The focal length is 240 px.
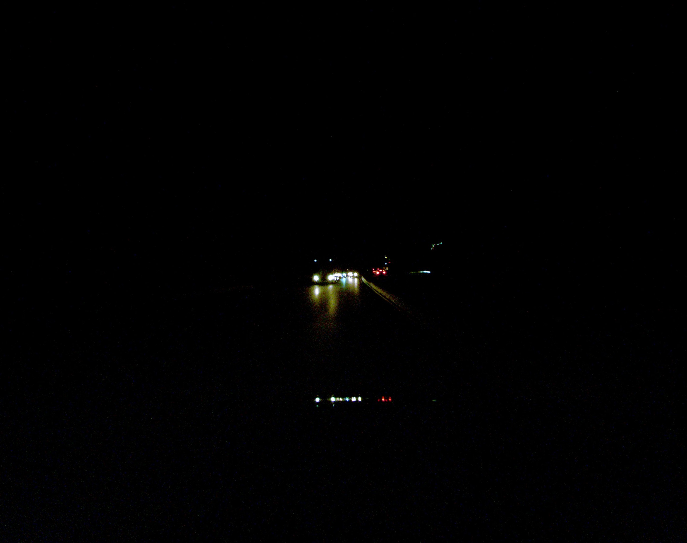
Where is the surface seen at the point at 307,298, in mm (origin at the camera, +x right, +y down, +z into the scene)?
(-2415, 1549, 15477)

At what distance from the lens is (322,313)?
31.4 feet

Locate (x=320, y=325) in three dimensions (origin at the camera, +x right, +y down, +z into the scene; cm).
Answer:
(-77, 160, 752)

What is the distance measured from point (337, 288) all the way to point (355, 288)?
5.60ft

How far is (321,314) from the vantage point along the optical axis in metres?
9.46

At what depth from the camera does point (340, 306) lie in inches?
444

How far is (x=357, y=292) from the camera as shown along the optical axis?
61.3 ft

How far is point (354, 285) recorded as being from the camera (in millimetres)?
28140

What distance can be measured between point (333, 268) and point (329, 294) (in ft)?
47.9

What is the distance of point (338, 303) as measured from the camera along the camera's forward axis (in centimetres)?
1238

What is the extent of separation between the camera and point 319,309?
1083cm

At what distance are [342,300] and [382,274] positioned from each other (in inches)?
1549

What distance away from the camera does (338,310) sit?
10179 mm

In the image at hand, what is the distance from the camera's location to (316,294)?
18009mm

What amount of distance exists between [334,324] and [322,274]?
77.4 feet

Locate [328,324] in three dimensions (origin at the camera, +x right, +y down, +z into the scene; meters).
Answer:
(-0.52, 1.57, 7.56)
